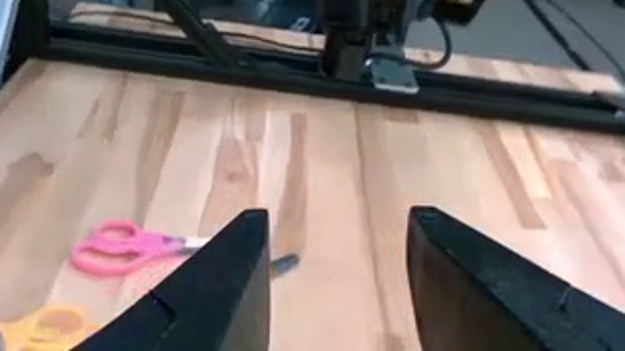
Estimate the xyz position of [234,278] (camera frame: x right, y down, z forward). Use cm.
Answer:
(-1.0, 1.2, 8.0)

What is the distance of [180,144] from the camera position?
620 millimetres

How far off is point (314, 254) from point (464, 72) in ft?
1.404

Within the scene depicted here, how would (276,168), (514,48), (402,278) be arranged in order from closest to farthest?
(402,278) → (276,168) → (514,48)

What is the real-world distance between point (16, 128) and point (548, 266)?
49.1 centimetres

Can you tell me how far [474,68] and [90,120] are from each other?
0.504m

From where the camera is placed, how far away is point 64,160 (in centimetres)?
57.0

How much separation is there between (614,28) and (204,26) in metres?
3.744

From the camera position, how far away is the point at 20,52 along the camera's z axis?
0.703 metres

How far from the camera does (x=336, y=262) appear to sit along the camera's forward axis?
0.518 m

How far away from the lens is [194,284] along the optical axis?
0.258 feet

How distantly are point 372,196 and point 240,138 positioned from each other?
0.478 feet

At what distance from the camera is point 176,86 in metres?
0.715

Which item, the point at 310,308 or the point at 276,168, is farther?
the point at 276,168

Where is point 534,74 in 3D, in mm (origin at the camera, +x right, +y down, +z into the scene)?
(300, -138, 885)

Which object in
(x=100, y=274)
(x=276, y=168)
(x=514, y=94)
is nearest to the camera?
(x=100, y=274)

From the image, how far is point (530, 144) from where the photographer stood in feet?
2.388

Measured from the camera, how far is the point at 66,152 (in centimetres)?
58.2

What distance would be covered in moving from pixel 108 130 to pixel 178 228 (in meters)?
0.158

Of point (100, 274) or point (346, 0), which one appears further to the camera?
point (346, 0)

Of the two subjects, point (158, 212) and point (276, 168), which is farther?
point (276, 168)

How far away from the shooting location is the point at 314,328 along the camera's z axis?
459 mm

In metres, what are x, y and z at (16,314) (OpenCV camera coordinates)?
(-0.194, 0.091, 0.426)
